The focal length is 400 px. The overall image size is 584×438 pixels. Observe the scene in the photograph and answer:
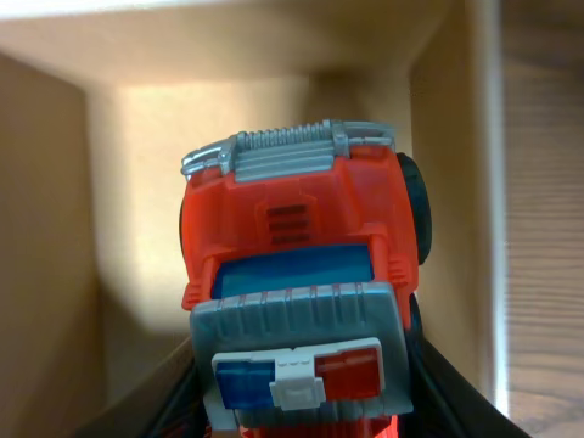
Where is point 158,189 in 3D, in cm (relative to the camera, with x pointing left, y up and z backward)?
(7.5, 1.7, -22.6)

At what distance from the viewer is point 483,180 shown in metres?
0.211

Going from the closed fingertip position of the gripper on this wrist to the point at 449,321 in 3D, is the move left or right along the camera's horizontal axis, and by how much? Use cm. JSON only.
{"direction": "right", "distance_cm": 8.5}

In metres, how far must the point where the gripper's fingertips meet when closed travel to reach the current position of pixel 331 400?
0.025

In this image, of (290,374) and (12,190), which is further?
(12,190)

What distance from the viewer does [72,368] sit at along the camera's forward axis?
20.2 cm

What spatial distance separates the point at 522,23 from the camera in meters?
0.205

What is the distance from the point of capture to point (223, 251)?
0.080 m

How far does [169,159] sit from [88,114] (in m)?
0.053

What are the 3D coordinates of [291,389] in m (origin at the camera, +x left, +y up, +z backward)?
(0.000, -0.029, -0.068)

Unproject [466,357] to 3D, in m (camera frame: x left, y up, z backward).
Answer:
(-0.098, -0.077, -0.216)

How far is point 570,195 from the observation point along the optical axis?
0.208 meters

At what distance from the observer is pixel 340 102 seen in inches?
8.40

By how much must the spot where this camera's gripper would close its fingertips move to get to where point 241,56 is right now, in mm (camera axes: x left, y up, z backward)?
(27, 110, -90)

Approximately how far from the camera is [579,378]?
213 mm

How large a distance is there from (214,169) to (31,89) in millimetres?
144

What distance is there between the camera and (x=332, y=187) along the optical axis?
0.255 ft

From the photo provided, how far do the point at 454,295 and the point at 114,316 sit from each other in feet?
0.636

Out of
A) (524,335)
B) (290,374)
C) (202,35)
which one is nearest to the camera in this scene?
(290,374)

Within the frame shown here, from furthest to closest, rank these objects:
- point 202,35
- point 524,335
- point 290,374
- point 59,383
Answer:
point 524,335 → point 59,383 → point 202,35 → point 290,374

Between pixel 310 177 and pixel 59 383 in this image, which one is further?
pixel 59 383

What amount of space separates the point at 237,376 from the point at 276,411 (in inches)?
0.41

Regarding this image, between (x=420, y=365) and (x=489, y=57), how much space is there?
7.81 inches

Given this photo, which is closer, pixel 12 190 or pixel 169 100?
pixel 12 190

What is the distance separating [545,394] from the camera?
215 millimetres

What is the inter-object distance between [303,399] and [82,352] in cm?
18.6

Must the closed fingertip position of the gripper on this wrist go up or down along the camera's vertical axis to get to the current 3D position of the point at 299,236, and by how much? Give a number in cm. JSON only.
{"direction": "up", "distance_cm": 3.1}
